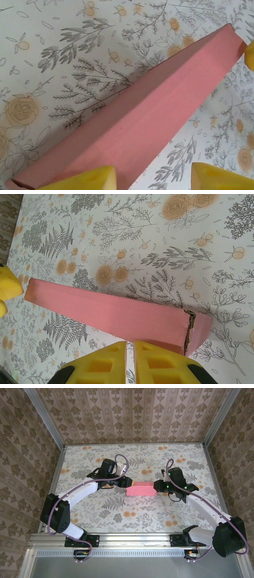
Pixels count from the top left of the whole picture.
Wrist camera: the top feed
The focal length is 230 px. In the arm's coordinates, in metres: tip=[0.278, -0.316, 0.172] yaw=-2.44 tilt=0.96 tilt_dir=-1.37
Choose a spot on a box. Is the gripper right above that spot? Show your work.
Box: pixel (135, 119)
Where the gripper would land: (118, 174)
Error right in the image ≈ 0.010 m
Error up in the image ≈ 0.030 m
Image right, in the arm's axes = (cos(yaw), sin(yaw)) = (cos(-2.44), sin(-2.44)) = (-0.764, -0.645)
Image up, in the arm's axes = (-sin(yaw), cos(yaw)) = (0.645, -0.764)
Move = error right * image right + error up * image up = 0.010 * (-0.764, -0.645) + 0.030 * (0.645, -0.764) = (0.012, -0.029) m
Target = tip + move = (0.278, -0.316) + (0.012, -0.029) = (0.290, -0.345) m
Length of the move = sqrt(0.012^2 + (-0.029)^2) = 0.031 m
Lined up (within 0.02 m)? 0.031 >= 0.02, so no
